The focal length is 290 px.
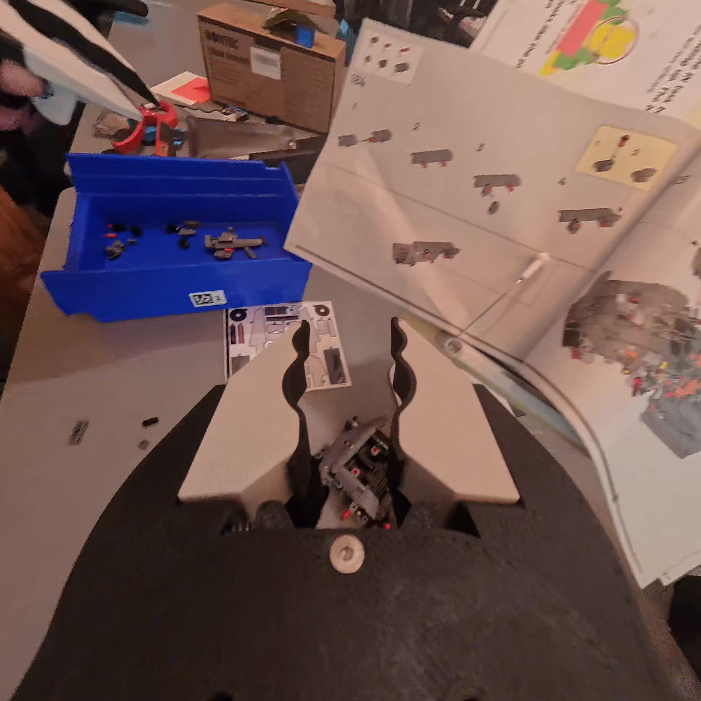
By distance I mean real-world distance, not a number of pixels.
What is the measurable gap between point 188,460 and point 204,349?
359 mm

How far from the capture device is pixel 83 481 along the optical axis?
29.5 centimetres

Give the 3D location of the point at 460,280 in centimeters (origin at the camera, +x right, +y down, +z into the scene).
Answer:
(9.1, -5.8, 24.5)

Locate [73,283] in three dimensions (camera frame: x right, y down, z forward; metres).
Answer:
(-0.289, -0.070, 0.307)

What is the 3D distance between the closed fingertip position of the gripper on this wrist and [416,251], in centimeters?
13.6

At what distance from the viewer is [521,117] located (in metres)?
0.222

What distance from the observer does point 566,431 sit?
229 mm

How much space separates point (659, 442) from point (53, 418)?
531 millimetres

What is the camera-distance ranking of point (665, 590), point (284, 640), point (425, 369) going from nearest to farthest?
1. point (284, 640)
2. point (425, 369)
3. point (665, 590)

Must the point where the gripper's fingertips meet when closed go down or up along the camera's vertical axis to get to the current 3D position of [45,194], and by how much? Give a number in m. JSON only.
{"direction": "up", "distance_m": 0.392}

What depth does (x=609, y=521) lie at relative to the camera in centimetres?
37.9

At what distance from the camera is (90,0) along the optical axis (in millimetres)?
801

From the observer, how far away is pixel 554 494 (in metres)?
0.063

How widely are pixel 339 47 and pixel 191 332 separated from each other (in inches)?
27.70

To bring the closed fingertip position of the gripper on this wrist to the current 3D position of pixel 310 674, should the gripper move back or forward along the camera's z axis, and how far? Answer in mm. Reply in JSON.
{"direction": "back", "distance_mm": 115}

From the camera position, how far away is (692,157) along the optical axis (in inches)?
7.69

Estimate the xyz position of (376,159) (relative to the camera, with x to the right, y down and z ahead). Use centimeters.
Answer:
(2.3, -16.8, 25.8)

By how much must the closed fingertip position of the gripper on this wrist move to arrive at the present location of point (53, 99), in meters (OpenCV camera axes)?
(-0.231, -0.180, 0.076)

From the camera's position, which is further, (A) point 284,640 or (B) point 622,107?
(B) point 622,107

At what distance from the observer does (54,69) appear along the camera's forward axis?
20.6cm

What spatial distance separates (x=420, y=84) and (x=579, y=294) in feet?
0.680

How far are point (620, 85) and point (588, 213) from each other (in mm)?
93

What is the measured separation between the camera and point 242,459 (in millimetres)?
69

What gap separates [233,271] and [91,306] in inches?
6.66

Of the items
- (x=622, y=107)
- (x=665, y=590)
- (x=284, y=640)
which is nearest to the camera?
(x=284, y=640)

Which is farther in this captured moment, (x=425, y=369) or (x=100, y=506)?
(x=100, y=506)

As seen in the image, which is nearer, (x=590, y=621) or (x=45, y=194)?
(x=590, y=621)
